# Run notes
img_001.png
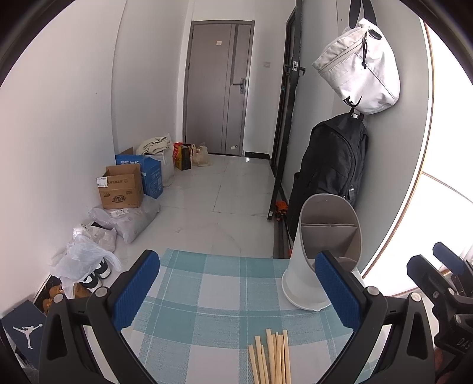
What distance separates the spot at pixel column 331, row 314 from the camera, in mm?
The estimated depth of the spot at pixel column 331, row 314 from the camera is 251 mm.
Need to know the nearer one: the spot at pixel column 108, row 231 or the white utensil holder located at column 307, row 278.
Between the spot at pixel column 108, row 231 and the white utensil holder located at column 307, row 278, the one that comes first in depth is the white utensil holder located at column 307, row 278.
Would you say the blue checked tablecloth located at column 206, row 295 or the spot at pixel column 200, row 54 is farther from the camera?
Of the blue checked tablecloth located at column 206, row 295 and the spot at pixel column 200, row 54, the one farther from the camera is the spot at pixel column 200, row 54.
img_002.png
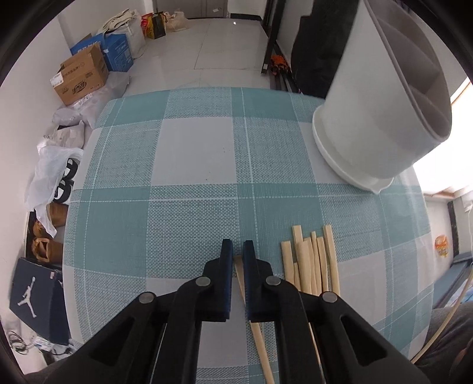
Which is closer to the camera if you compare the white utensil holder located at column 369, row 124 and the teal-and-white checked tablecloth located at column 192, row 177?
Comparing the white utensil holder located at column 369, row 124 with the teal-and-white checked tablecloth located at column 192, row 177, the nearer to the camera is the white utensil holder.
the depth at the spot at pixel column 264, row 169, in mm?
The camera sees the spot at pixel column 264, row 169 at a depth of 151 mm.
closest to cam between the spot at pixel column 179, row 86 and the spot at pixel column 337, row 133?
Looking at the spot at pixel column 179, row 86 and the spot at pixel column 337, row 133, the camera sits closer to the spot at pixel column 337, row 133.
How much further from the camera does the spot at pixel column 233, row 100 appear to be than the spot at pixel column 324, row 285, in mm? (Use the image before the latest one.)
Behind the spot at pixel column 324, row 285, at a greater camera distance, sits the spot at pixel column 233, row 100, by 2058 mm.
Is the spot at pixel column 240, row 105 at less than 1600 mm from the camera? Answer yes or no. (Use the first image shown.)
No.
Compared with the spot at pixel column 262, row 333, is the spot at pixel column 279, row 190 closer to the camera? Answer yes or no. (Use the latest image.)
No.
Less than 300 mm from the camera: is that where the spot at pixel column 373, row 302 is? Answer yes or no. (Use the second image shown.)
Yes.
